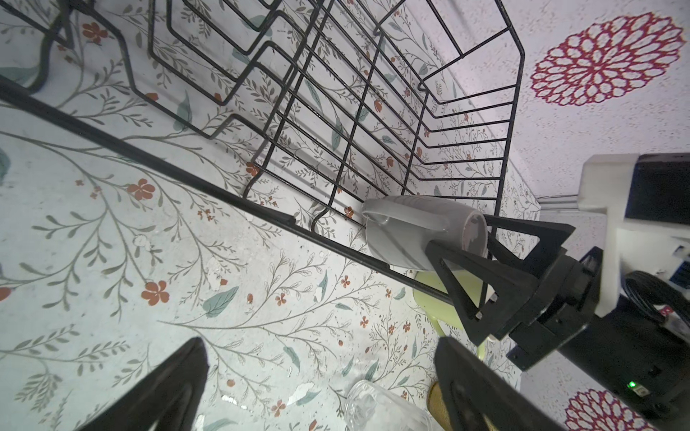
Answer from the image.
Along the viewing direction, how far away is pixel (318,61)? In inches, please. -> 11.0 inches
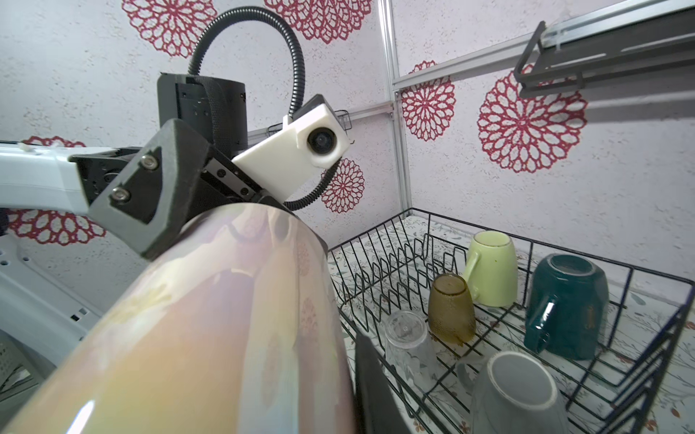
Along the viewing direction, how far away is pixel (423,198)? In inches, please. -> 34.1 inches
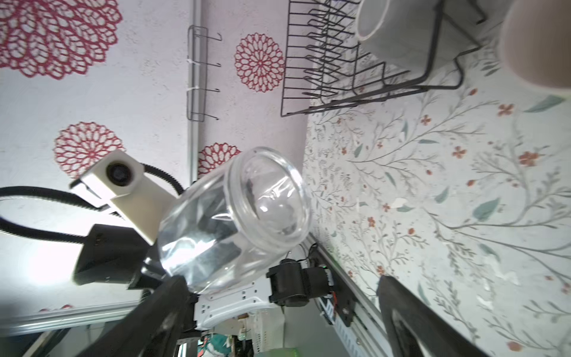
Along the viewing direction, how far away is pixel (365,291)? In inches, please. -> 14.9 inches
